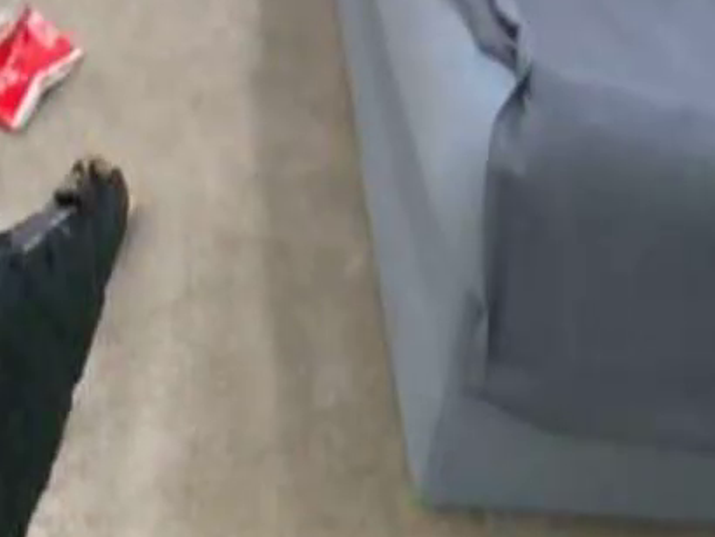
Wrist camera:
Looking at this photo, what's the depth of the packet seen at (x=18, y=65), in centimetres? 98.2 centimetres
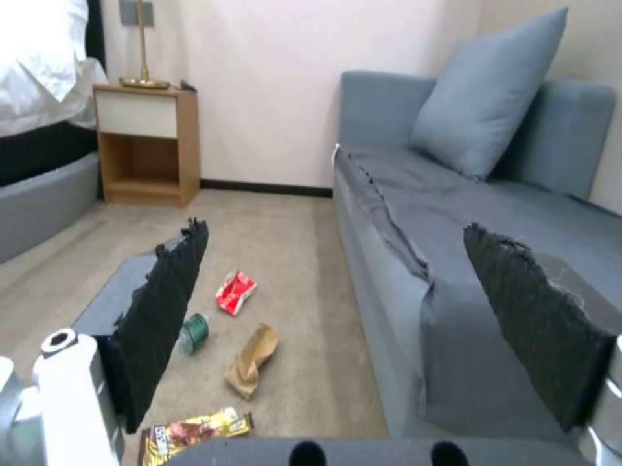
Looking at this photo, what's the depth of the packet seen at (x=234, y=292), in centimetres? 100.8 centimetres
